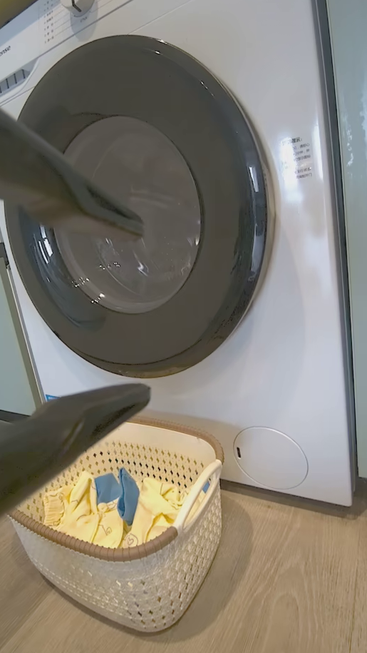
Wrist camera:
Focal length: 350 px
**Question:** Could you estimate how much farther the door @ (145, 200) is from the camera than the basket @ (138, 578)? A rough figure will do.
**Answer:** Estimated 15 cm.

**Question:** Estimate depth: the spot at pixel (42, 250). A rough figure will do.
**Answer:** It's 62 cm away.

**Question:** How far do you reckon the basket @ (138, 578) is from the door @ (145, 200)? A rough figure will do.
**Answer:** About 48 cm, straight-line.

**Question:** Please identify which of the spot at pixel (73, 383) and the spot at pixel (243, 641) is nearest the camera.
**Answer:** The closer one is the spot at pixel (243, 641).

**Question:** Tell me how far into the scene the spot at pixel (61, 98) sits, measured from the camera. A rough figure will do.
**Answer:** Close to 50 cm.

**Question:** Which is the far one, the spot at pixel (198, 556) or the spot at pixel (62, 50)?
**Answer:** Farther: the spot at pixel (62, 50)

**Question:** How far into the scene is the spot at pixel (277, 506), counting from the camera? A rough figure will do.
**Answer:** 56 cm, roughly.

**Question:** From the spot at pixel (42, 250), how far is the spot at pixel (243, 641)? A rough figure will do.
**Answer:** 63 cm

